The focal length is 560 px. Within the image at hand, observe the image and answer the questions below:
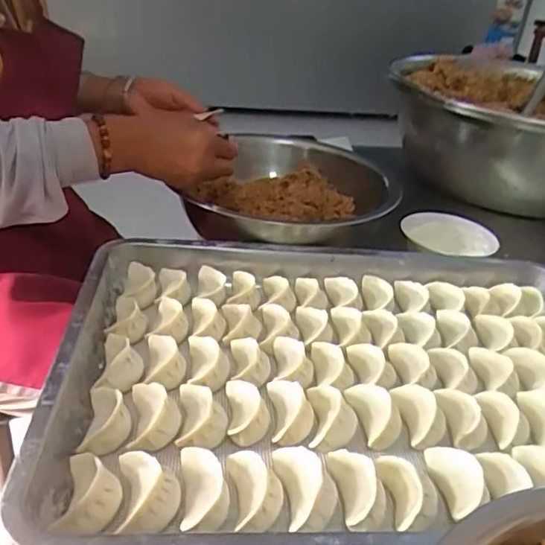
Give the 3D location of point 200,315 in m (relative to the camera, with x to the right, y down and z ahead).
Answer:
(-0.068, 0.041, 0.534)

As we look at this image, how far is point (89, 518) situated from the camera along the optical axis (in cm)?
33.1

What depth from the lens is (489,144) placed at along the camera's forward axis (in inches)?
30.83

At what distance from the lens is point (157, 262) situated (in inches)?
22.96

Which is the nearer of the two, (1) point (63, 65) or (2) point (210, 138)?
(2) point (210, 138)

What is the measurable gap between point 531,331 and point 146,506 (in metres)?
0.41

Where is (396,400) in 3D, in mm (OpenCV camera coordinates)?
(100, 104, 453)

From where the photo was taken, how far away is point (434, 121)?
81.8 centimetres

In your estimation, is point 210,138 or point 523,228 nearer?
point 210,138

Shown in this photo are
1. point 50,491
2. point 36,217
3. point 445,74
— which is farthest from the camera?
point 445,74

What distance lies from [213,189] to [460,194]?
0.40 m

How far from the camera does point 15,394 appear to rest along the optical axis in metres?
0.55

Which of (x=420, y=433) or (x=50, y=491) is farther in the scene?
(x=420, y=433)

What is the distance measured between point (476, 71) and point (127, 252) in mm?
776

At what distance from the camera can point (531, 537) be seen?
0.30m

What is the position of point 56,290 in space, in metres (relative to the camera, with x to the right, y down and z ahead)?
(-0.224, 0.019, 0.581)

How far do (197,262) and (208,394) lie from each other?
199 mm

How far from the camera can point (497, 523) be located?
28.8 centimetres

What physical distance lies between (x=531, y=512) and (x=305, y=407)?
0.563ft

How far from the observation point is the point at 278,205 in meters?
0.67

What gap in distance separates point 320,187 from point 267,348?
260 millimetres

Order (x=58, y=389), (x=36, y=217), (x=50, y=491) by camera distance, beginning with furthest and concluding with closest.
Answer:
(x=36, y=217) → (x=58, y=389) → (x=50, y=491)

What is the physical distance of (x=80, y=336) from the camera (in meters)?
0.44
